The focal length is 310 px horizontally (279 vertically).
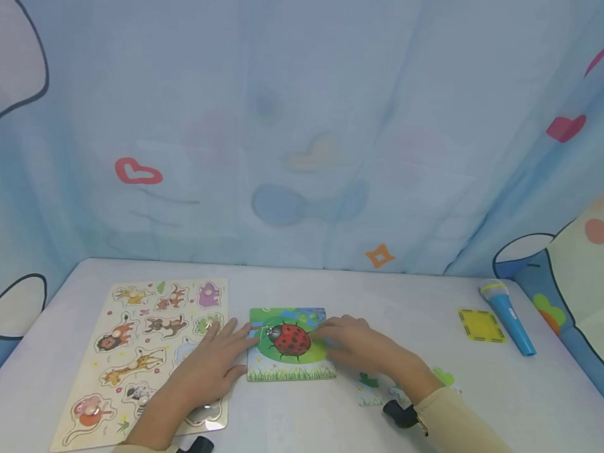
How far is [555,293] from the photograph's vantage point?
2.186 ft

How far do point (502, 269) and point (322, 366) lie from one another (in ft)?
1.681

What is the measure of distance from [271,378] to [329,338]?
4.74 inches

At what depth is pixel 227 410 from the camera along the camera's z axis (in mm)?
460

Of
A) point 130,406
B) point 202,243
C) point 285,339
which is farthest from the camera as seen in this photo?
point 202,243

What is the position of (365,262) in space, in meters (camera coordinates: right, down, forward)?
(0.144, 0.091, 0.701)

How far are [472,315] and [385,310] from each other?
185mm

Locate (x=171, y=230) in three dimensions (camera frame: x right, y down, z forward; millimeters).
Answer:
(-253, 8, 600)

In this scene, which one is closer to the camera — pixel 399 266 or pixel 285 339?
pixel 285 339

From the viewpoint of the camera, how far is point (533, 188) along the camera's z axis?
1.905ft

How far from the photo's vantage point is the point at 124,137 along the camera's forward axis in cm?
45.2

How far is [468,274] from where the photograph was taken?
73.8 centimetres

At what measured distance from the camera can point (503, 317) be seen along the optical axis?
640 mm

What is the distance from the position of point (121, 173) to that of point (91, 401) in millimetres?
376

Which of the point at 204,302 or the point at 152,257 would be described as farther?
the point at 152,257

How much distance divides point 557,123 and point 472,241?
27.9 centimetres

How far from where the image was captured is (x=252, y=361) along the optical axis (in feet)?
1.718

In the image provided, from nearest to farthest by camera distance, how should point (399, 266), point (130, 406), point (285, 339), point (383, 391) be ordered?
point (130, 406) → point (383, 391) → point (285, 339) → point (399, 266)

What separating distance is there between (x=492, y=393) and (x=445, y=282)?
0.263 metres

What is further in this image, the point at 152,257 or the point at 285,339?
the point at 152,257

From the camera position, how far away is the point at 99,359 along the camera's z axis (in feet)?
1.618

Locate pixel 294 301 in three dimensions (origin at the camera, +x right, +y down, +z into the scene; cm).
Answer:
(-1.5, 17.3, 63.8)

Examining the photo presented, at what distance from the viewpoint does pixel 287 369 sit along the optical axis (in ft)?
1.703
